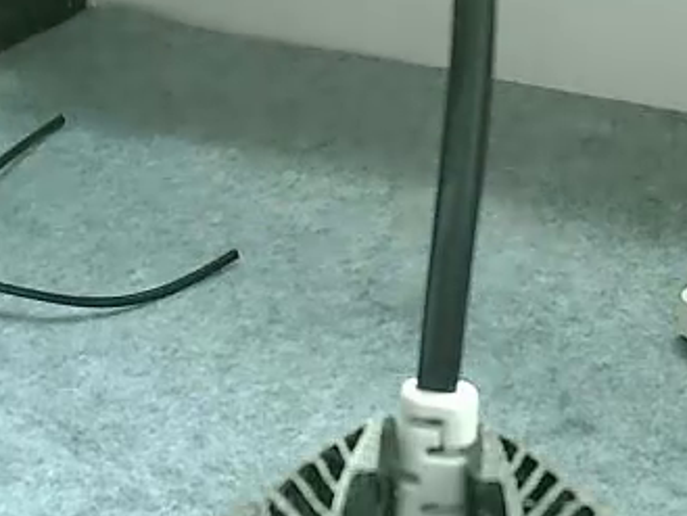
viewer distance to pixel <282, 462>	326 millimeters
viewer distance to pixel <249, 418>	347 millimeters
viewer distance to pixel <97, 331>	410 millimeters
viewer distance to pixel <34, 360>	403 millimeters
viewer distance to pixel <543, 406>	319 millimeters
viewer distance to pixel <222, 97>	567 millimeters
